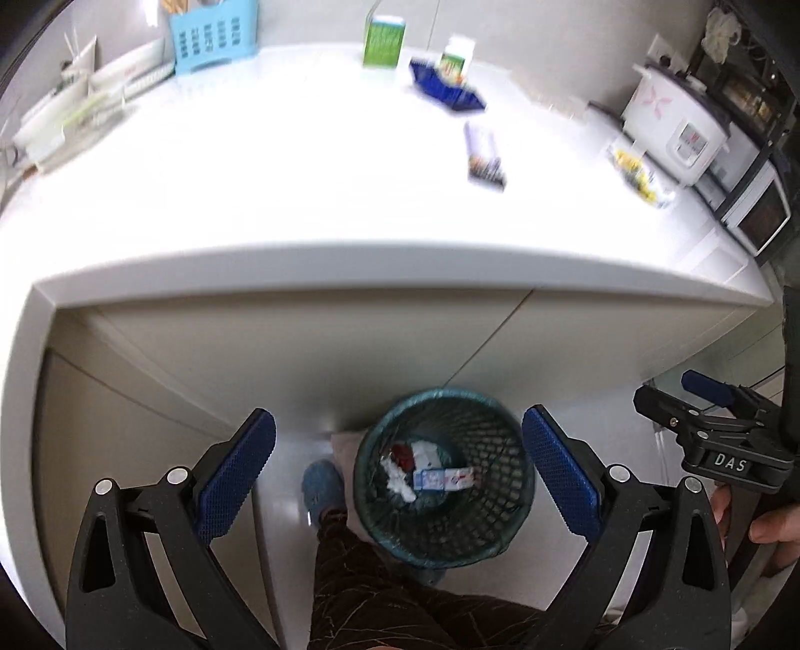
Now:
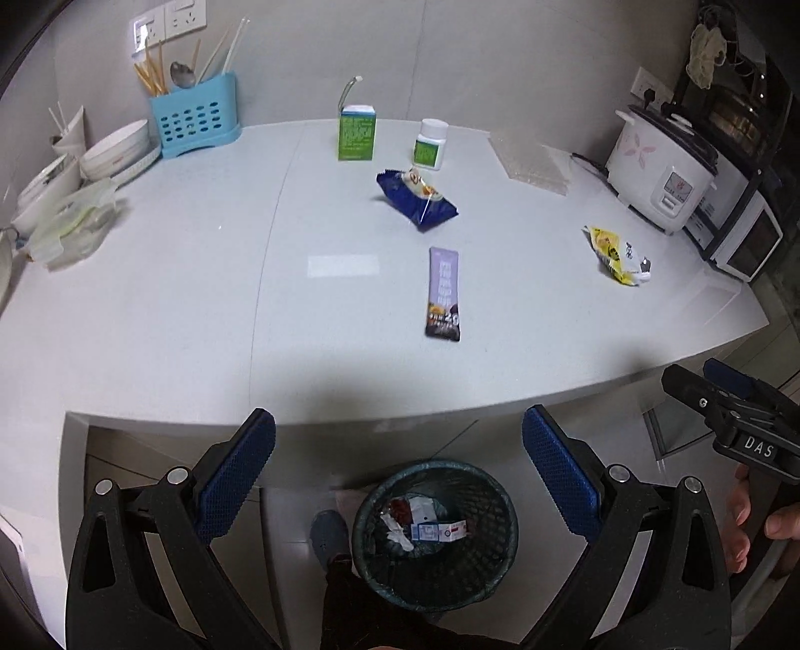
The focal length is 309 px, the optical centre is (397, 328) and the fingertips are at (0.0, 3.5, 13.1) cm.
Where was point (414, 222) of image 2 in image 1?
[447, 104]
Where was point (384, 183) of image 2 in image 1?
[415, 71]
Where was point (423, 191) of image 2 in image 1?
[456, 80]
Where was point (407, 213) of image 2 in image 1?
[439, 97]
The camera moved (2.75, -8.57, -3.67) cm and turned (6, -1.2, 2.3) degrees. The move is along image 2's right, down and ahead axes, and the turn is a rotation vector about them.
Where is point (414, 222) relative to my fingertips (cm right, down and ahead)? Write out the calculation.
Match in image 1: (447, 104)
Lens distortion: too large to triangulate
Depth ≈ 30.7 cm
Right of the camera ≈ 1.8 cm
Down from the camera ≈ -11.0 cm
From the fingertips = (right, down, depth) - fingertips = (1.8, -11.0, 30.7) - (0.0, 3.5, 13.1) = (1.8, -14.5, 17.6) cm
Between the fingers? no
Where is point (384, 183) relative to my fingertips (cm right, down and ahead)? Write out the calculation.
Match in image 1: (415, 71)
Lens distortion: too large to triangulate
Depth ≈ 28.7 cm
Right of the camera ≈ -1.3 cm
Down from the camera ≈ -14.7 cm
From the fingertips = (right, down, depth) - fingertips = (-1.3, -14.7, 28.7) - (0.0, 3.5, 13.1) = (-1.3, -18.2, 15.6) cm
Between the fingers? no
